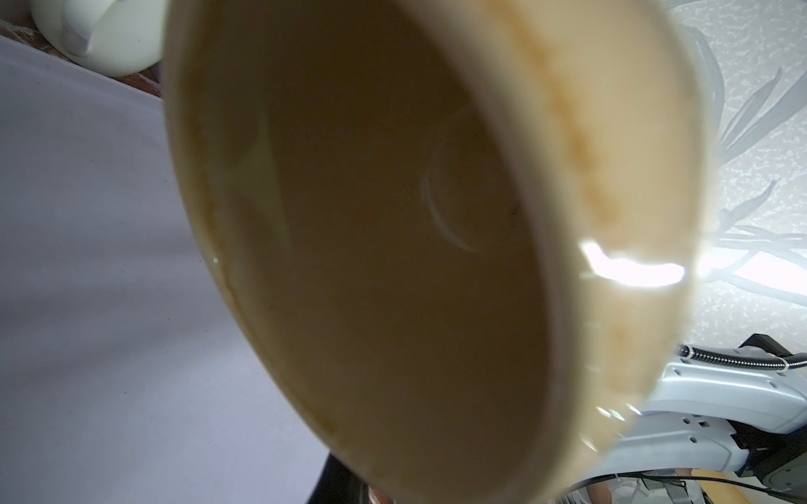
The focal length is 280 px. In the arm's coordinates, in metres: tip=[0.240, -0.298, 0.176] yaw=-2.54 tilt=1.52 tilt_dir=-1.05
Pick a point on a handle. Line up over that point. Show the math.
Handle: at (74, 37)
Spot straight below the gripper: below the picture
Offset right in the picture ~ -0.209 m
Offset up in the picture ~ 0.186 m
Picture right, in the arm's axes = (cos(yaw), sin(yaw)) = (cos(-2.54), sin(-2.54)) = (-0.824, -0.566)
Picture up, in the arm's axes = (-sin(yaw), cos(yaw)) = (0.566, -0.824)
Move = offset right * picture right + offset up * picture up = -0.209 * (-0.824, -0.566) + 0.186 * (0.566, -0.824) = (0.277, -0.035) m
Target = tip + move = (0.240, -0.298) + (0.277, -0.035) = (0.517, -0.333) m
Distance to move = sqrt(0.277**2 + (-0.035)**2) = 0.279 m
Lined up before moving (within 0.02 m)? 0.279 >= 0.02, so no
